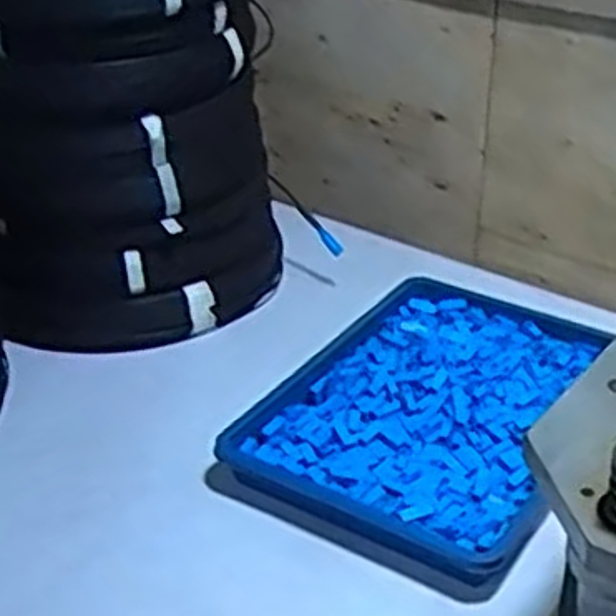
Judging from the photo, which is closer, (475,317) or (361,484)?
(361,484)

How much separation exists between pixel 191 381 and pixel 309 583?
0.264 meters

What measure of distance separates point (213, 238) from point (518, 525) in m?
0.376

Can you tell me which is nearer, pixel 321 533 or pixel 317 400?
pixel 321 533

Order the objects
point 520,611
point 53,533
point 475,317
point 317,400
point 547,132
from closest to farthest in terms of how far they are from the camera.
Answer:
point 520,611
point 53,533
point 317,400
point 475,317
point 547,132

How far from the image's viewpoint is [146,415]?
903 mm

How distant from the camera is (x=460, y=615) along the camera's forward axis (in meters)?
0.686

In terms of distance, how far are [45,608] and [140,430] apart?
0.672ft

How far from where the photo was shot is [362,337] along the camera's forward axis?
36.17 inches

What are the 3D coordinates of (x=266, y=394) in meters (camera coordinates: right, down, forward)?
(-0.033, 0.069, 0.851)

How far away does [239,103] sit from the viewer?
920mm

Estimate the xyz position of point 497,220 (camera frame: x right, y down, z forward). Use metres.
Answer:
(0.214, -0.099, 1.200)

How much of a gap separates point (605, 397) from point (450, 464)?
292 millimetres

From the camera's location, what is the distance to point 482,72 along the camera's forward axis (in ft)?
3.621

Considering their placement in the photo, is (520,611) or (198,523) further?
(198,523)

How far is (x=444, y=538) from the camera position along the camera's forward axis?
0.732 meters

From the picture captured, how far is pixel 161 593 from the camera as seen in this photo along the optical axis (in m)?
0.734

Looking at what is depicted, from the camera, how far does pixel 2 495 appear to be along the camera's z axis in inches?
31.49

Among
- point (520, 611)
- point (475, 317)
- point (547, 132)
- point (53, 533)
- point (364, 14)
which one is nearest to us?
point (520, 611)

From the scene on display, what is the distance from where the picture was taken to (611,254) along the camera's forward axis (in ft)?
3.642

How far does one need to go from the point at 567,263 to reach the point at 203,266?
42.8cm

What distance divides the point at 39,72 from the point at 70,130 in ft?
0.188

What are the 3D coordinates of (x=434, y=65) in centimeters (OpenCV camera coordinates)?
(13.3, -25.5, 112.5)
